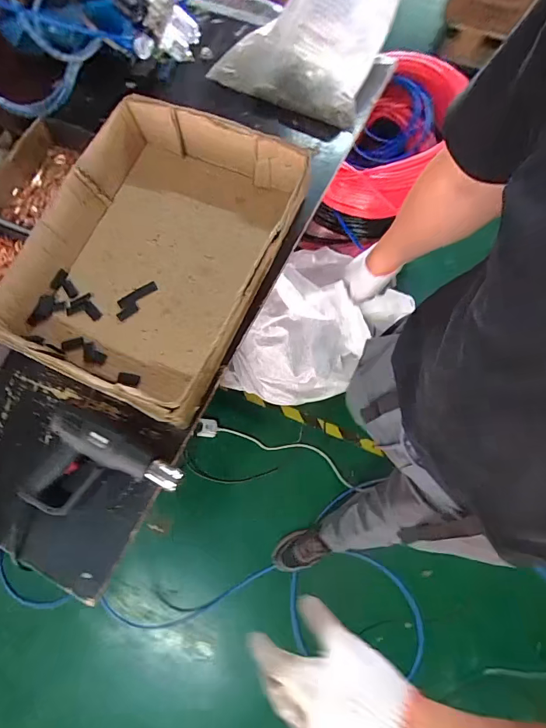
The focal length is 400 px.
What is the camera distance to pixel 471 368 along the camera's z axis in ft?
1.096

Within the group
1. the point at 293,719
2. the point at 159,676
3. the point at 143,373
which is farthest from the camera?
the point at 159,676

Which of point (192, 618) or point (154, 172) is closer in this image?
point (154, 172)

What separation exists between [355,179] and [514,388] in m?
0.945

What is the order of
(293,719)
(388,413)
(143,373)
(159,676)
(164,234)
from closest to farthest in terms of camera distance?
(293,719) → (388,413) → (143,373) → (164,234) → (159,676)

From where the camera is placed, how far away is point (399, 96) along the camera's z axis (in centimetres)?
120.0

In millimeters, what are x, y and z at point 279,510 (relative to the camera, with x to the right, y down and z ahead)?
(20, 520, 1388)

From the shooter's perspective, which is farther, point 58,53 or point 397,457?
point 58,53

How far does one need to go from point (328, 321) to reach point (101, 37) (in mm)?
818

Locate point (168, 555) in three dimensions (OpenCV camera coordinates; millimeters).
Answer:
(-357, 653, 1306)

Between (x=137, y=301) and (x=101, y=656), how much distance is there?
119.6cm

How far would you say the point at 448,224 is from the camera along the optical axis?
486 millimetres

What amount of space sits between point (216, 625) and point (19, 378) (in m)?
1.030

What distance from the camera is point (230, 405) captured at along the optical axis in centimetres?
145.3

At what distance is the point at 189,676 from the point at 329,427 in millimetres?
922

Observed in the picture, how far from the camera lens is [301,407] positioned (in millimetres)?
1444

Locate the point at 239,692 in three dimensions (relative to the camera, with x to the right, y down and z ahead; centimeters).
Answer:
(-10.8, 104.8, 121.3)

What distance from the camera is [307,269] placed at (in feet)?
4.155

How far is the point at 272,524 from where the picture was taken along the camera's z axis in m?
1.374

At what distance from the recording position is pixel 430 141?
1.177 meters

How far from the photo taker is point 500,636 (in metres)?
1.253

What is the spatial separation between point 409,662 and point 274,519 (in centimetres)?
57.1

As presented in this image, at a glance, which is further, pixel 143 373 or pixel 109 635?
pixel 109 635
